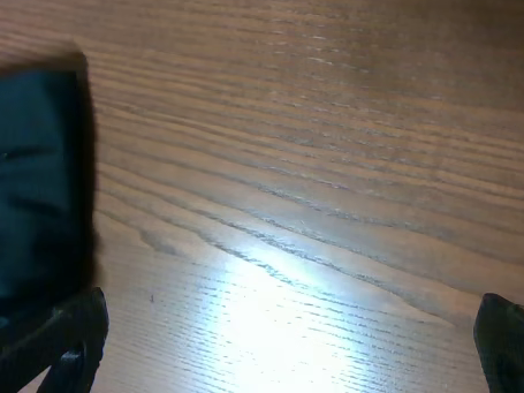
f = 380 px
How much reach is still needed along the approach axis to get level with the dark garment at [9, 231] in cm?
approximately 15.0 centimeters
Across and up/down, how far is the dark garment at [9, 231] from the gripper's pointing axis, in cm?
left by 19.9 centimeters, down by 6.7 centimeters
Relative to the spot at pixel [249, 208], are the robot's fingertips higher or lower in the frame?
lower
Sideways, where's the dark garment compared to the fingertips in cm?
left by 19.9 centimeters
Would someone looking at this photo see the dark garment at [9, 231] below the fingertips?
no
